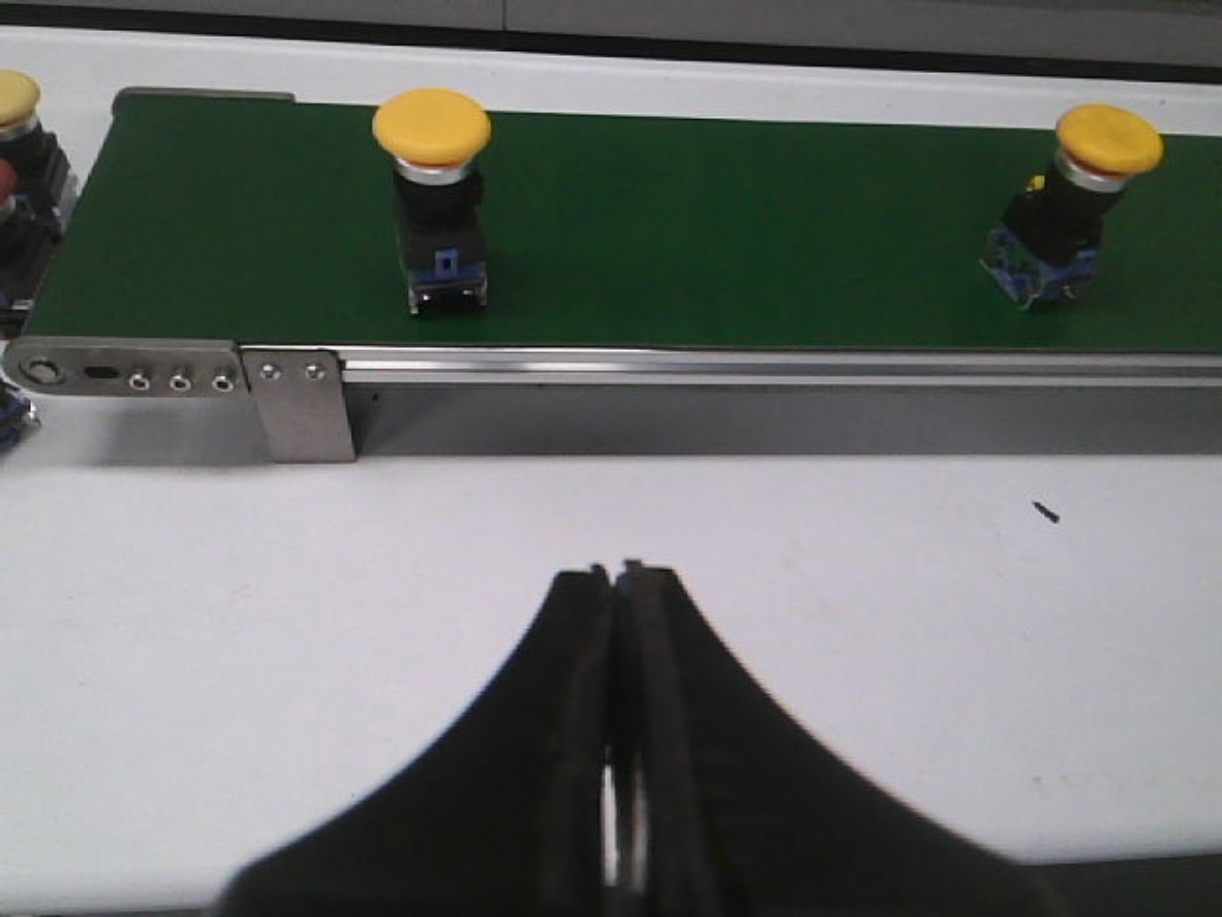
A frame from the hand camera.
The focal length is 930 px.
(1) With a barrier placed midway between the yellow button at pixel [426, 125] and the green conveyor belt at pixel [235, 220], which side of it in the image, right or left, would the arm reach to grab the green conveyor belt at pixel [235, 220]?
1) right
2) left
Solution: 2)
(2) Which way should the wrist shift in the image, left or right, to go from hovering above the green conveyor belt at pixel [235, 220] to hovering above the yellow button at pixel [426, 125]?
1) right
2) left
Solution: 1)
